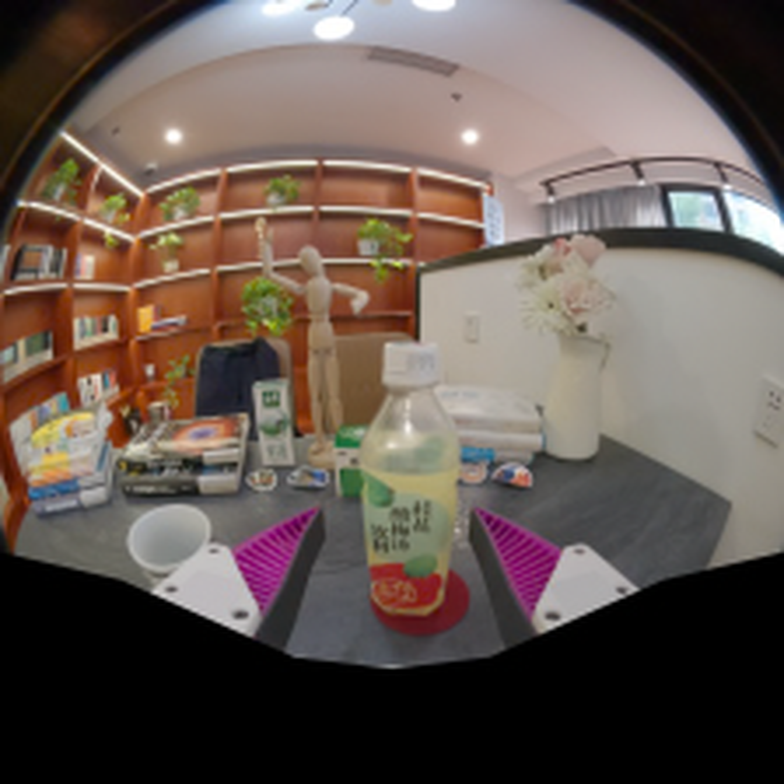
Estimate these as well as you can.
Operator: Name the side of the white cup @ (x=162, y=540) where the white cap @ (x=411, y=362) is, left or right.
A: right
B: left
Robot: A
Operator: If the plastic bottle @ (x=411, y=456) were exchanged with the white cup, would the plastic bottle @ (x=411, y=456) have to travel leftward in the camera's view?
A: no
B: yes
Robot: B
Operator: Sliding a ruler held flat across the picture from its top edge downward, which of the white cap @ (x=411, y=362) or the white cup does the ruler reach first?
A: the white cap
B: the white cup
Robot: A
